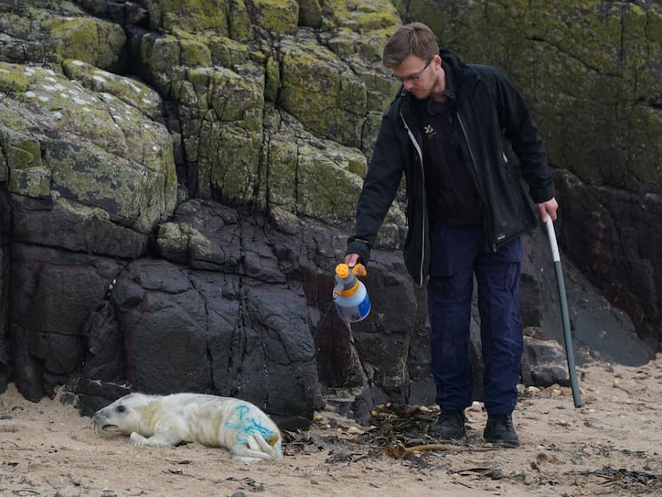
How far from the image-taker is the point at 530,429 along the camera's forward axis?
13672 mm

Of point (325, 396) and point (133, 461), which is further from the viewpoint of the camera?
point (325, 396)

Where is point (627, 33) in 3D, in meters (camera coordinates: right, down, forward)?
(3.01, -2.18, 19.13)

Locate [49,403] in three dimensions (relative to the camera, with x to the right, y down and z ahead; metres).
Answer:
(-1.98, 1.09, 13.30)

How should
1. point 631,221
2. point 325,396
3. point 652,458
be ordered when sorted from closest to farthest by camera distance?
point 652,458 → point 325,396 → point 631,221

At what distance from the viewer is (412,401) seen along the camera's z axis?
1570 centimetres

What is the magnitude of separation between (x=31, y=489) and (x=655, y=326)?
11005mm

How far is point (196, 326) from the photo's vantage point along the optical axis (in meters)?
13.6

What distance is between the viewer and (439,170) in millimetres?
12169

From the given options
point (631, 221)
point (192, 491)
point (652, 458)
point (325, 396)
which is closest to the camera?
point (192, 491)

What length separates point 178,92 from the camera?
1570cm

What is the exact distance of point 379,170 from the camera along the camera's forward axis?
1226 centimetres

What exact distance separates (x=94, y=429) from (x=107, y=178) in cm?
223

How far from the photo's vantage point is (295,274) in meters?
15.0

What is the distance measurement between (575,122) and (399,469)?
9297 mm

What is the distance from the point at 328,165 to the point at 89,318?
10.8ft

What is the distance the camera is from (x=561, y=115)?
1963cm

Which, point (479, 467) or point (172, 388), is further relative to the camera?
point (172, 388)

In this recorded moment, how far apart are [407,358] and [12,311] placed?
3745 millimetres

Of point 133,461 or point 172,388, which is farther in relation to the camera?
point 172,388

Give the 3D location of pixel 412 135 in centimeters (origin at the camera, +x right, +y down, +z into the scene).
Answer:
(52, -72, 1208)

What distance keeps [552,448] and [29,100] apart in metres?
4.80

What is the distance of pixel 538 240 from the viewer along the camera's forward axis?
1908 centimetres
